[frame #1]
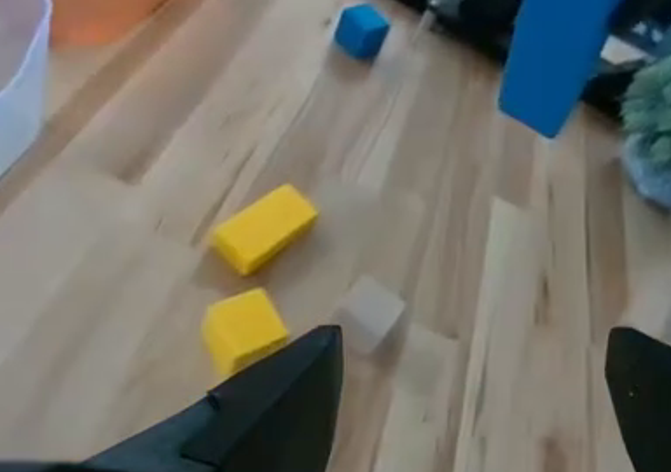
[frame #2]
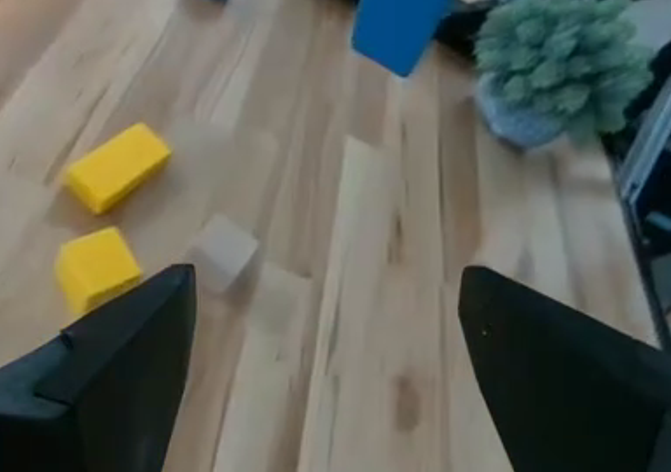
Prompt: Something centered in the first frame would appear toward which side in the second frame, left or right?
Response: left

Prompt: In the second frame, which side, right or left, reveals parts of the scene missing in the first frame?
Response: right

